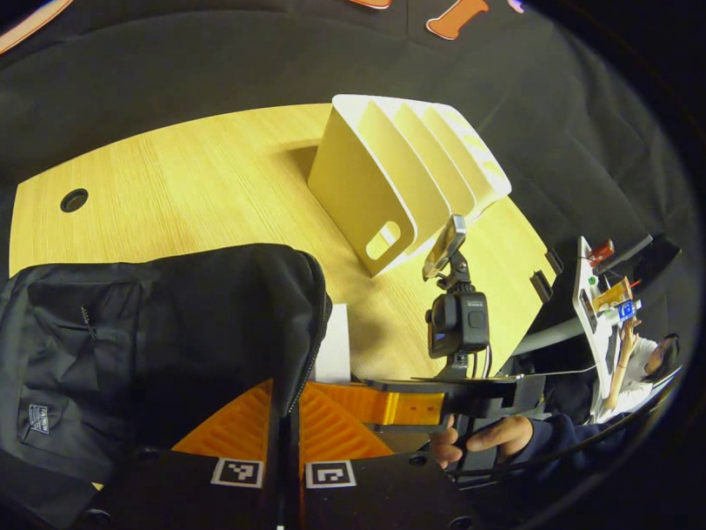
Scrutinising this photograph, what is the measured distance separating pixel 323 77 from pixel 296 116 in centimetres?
13.7

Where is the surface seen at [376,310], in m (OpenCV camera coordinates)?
(0.035, 0.074, 0.402)

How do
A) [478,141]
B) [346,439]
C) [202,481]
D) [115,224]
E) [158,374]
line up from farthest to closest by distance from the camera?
[478,141]
[115,224]
[158,374]
[346,439]
[202,481]

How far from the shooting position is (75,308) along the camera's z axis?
6.90 inches

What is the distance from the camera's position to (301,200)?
1.432ft

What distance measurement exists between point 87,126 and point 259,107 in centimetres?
37.9

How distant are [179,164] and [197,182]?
65 millimetres

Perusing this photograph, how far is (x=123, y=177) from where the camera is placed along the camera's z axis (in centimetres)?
32.7

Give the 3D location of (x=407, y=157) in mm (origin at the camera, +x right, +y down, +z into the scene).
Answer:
(84, -170, 363)

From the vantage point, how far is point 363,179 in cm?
34.2

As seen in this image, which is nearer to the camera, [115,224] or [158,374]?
[158,374]

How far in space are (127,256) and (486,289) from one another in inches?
25.04

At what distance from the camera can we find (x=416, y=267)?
1.551 feet

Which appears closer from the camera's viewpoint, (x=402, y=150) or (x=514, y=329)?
(x=402, y=150)

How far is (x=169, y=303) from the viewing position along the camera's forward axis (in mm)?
222

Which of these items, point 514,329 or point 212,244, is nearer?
point 212,244

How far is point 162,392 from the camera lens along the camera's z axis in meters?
0.183

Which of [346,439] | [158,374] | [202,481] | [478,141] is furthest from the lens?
[478,141]

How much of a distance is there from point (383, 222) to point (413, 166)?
107 millimetres

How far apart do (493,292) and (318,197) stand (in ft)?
1.357

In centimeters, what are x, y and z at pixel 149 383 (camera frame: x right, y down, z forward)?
(-18.2, 12.7, 18.4)

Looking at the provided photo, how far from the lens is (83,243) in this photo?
25.8 cm

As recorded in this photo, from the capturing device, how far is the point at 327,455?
0.236ft
